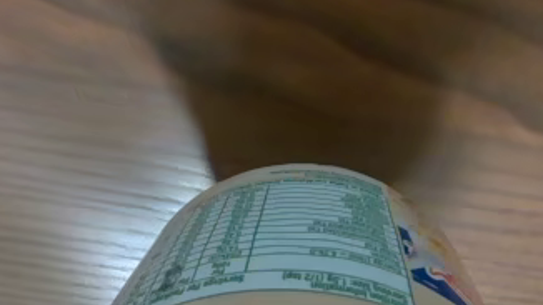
Straight-line distance, the surface at 162,159 to the cream label seen at 285,245: eight centimetres.
The surface at 4,290 lies at roughly sixteen centimetres from the camera.
Ranking the cream label seen at 285,245 and the surface at 162,159 by depth, the farther comes out as the surface at 162,159.
The range from the camera to the surface at 420,109 is fourteen centimetres.
The range from the camera to the surface at 353,150 is fourteen centimetres.
The depth of the surface at 7,209 is fifteen centimetres.
The 3D distance between the surface at 7,209 and the surface at 420,109 comes to eleven centimetres.
